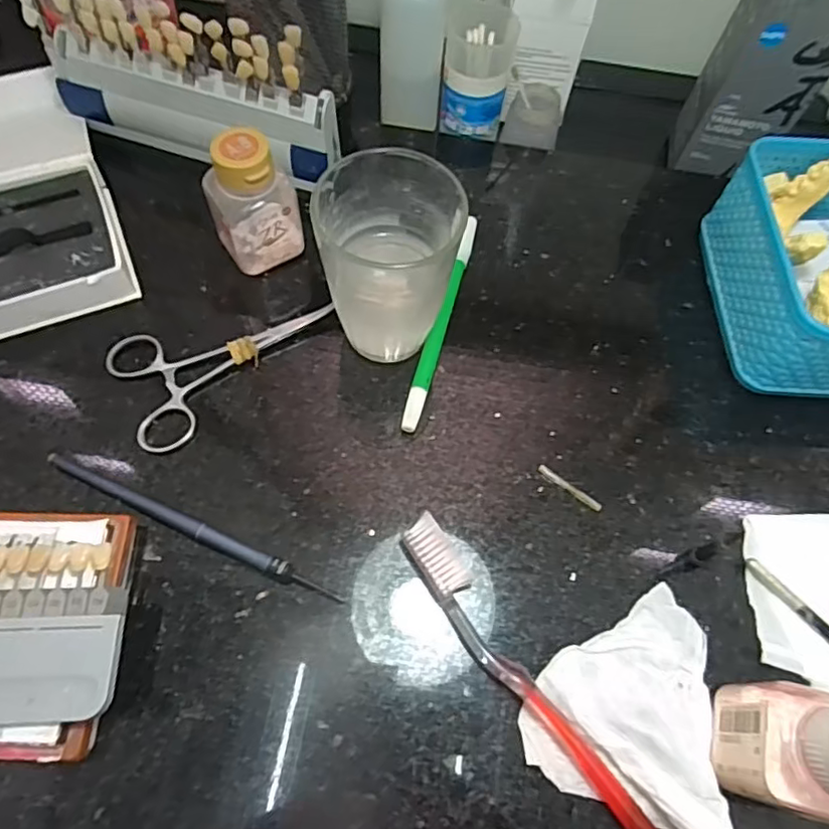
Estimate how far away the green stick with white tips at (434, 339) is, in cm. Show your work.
Edge pixels: (474, 217), (405, 433)
Real size across the line of sight ~ 12.7 cm
Size in pixels = sqrt((474 - 405)**2 + (433 - 217)**2) = 227 px
Focal length ~ 600 px
Depth = focal length * real size / size in pixels = 600 * 12.7 / 227 = 33.6 cm
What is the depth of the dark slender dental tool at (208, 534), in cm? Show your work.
Edge pixels: (48, 460), (345, 603)
Real size across the line of sight ~ 15.4 cm
Size in pixels = sqrt((345 - 48)**2 + (603 - 460)**2) = 330 px
Depth = focal length * real size / size in pixels = 600 * 15.4 / 330 = 28.0 cm
